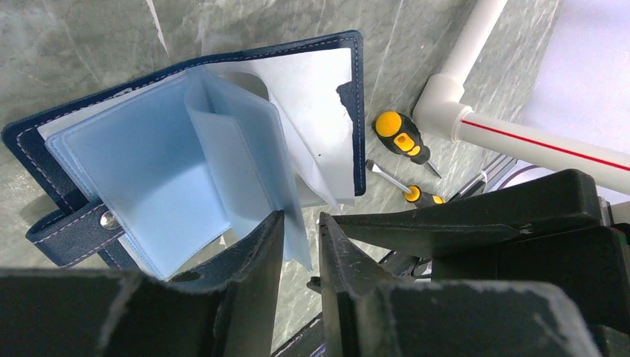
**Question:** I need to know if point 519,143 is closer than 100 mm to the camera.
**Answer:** No

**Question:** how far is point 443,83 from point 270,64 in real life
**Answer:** About 192 mm

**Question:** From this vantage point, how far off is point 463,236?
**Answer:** About 154 mm

